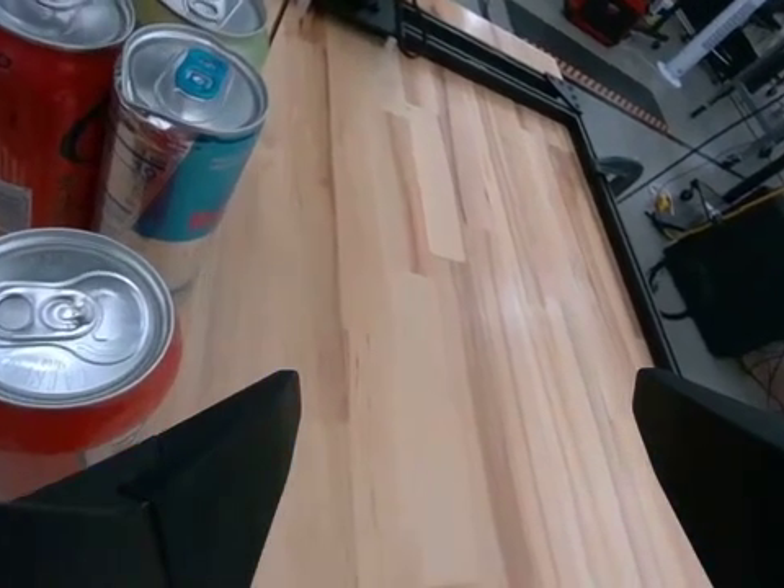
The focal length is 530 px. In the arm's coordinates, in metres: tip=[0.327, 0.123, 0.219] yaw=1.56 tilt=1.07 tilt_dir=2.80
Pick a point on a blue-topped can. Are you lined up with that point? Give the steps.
Blue-topped can: pixel (190, 105)
Spot straight below the gripper: (210, 557)
Gap right in the image ≈ -0.074 m
Gap up in the image ≈ 0.115 m
Image right, in the arm's axes = (cos(yaw), sin(yaw)) = (cos(1.56), sin(1.56)) = (0.011, 1.000)
Image up, in the arm's axes = (-sin(yaw), cos(yaw)) = (-1.000, 0.011)
Move = gap right × image right + gap up × image up = -0.074 × (0.011, 1.000) + 0.115 × (-1.000, 0.011) = (-0.116, -0.073) m
New position = tip + move = (0.327, 0.123) + (-0.116, -0.073) = (0.211, 0.050) m
Length of the move = √((-0.116)² + (-0.073)²) = 0.137 m
Lined up (within 0.02 m)? 0.137 ≥ 0.02, so no
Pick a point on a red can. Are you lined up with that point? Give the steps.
Red can: pixel (44, 340)
Spot straight below the gripper: (210, 557)
Gap right in the image ≈ -0.085 m
Gap up in the image ≈ 0.021 m
Image right, in the arm's axes = (cos(yaw), sin(yaw)) = (cos(1.56), sin(1.56)) = (0.011, 1.000)
Image up, in the arm's axes = (-sin(yaw), cos(yaw)) = (-1.000, 0.011)
Move = gap right × image right + gap up × image up = -0.085 × (0.011, 1.000) + 0.021 × (-1.000, 0.011) = (-0.022, -0.085) m
New position = tip + move = (0.327, 0.123) + (-0.022, -0.085) = (0.305, 0.038) m
Length of the move = √((-0.022)² + (-0.085)²) = 0.088 m
Lined up (within 0.02 m)? 0.088 ≥ 0.02, so no
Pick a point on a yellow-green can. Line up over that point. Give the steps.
Yellow-green can: pixel (226, 25)
Spot straight below the gripper: (210, 557)
Gap right in the image ≈ -0.075 m (as if seen from straight overhead; perspective puts the point's pixel right of the landing spot)
Gap up in the image ≈ 0.183 m
Image right, in the arm's axes = (cos(yaw), sin(yaw)) = (cos(1.56), sin(1.56)) = (0.011, 1.000)
Image up, in the arm's axes = (-sin(yaw), cos(yaw)) = (-1.000, 0.011)
Move = gap right × image right + gap up × image up = -0.075 × (0.011, 1.000) + 0.183 × (-1.000, 0.011) = (-0.184, -0.073) m
New position = tip + move = (0.327, 0.123) + (-0.184, -0.073) = (0.143, 0.050) m
Length of the move = √((-0.184)² + (-0.073)²) = 0.198 m
Lined up already (within 0.02 m)? 0.198 ≥ 0.02, so no
